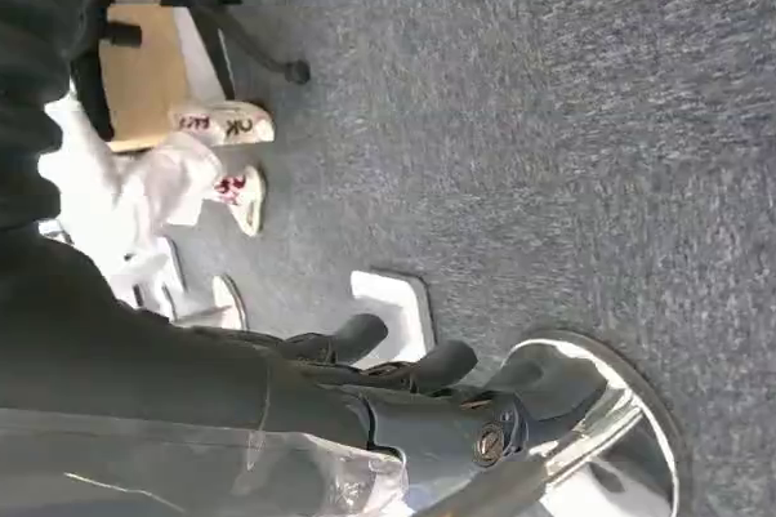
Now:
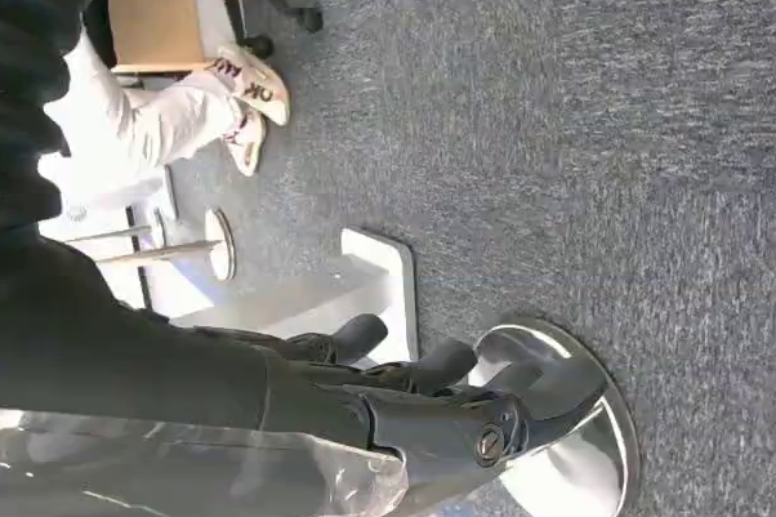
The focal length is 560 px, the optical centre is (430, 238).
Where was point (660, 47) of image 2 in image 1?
[642, 38]
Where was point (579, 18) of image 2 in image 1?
[559, 25]
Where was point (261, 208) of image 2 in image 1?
[268, 266]
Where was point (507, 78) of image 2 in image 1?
[496, 95]
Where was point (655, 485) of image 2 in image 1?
[707, 486]
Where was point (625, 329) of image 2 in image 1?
[651, 325]
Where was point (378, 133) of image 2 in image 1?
[376, 171]
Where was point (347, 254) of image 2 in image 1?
[359, 297]
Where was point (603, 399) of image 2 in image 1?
[639, 401]
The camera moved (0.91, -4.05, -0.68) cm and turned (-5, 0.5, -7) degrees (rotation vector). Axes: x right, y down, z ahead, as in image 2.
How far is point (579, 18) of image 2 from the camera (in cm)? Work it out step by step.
Same point in image 1: (559, 25)
Lens distortion: small
Without the rotation = (559, 25) rotated by (5, -0.5, 7) degrees = (587, -14)
Parallax in y = -14 - 18 = -32 px
Pixels from centre = -14 - 238 = -252 px
Depth = (focal length * move down - pixels from centre * move ahead) / parallax = (560 * (-4.05) - (-252) * (-0.68)) / (-32) = (-2268 - 171.36) / (-32) = -2439.36 / (-32) = 76.2 cm
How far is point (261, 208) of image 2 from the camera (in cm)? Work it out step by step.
Same point in image 1: (268, 266)
Lens distortion: small
Without the rotation = (268, 266) rotated by (5, -0.5, 7) degrees = (263, 197)
Parallax in y = 197 - 208 = -11 px
Pixels from centre = 197 - 238 = -41 px
Depth = (focal length * move down - pixels from centre * move ahead) / parallax = (560 * (-4.05) - (-41) * (-0.68)) / (-11) = (-2268 - 27.88) / (-11) = -2295.88 / (-11) = 208.7 cm
